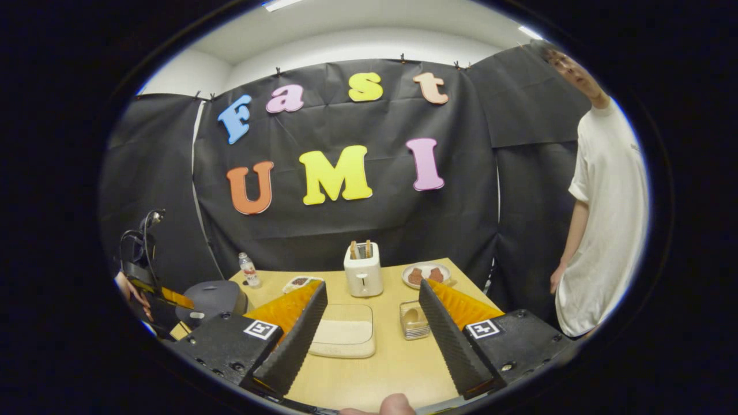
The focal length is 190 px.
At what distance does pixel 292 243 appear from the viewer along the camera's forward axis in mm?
908

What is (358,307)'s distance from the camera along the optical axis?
53.1 centimetres

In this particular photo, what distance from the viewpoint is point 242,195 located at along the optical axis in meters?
0.826

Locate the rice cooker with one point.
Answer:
(213,297)

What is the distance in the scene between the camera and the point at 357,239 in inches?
36.64

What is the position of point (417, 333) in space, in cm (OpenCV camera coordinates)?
(11.7, 35.0, 36.0)

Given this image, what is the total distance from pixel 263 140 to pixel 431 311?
42.73 inches

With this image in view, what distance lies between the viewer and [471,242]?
95.3 cm

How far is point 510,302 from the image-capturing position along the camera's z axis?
0.749 m

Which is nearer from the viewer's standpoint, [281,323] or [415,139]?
[281,323]

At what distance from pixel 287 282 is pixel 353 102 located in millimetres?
1090

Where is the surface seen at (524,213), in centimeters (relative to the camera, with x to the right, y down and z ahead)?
(80.8, 1.0, 72.4)

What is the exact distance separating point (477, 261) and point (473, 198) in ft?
1.476

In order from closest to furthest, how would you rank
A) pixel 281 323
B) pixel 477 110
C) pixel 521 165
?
pixel 281 323 < pixel 521 165 < pixel 477 110

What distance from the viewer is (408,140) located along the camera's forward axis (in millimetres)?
896

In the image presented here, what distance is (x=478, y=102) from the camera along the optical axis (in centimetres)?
83.9

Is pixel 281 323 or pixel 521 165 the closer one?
pixel 281 323

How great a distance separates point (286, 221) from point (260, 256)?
29.5 cm
